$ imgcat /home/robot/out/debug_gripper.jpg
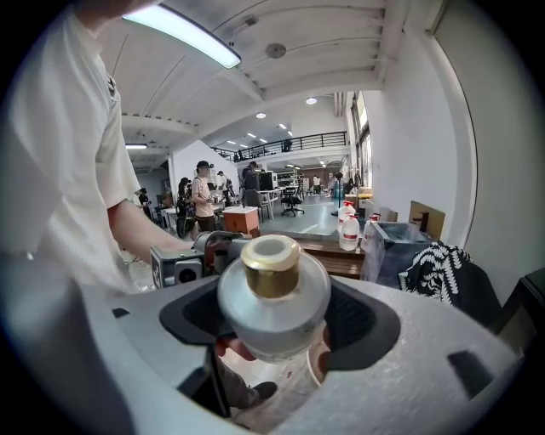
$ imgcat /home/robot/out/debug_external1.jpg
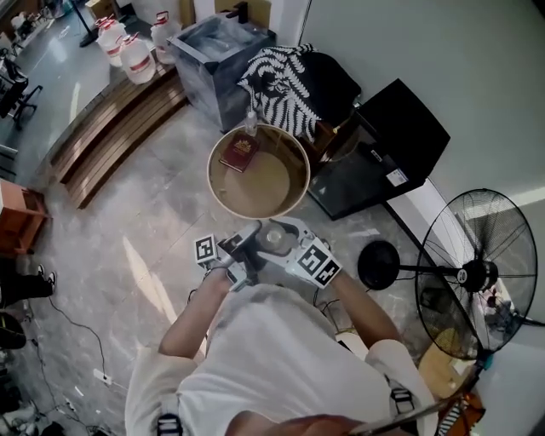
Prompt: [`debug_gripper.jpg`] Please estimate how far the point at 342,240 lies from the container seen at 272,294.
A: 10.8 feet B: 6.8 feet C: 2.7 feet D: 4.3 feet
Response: B

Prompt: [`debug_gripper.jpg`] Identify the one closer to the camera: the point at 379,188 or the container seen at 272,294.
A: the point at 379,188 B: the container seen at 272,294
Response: B

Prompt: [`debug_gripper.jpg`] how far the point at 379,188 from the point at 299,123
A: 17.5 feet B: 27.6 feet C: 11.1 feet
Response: A

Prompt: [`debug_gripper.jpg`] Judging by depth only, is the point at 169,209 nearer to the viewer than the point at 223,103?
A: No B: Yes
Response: A

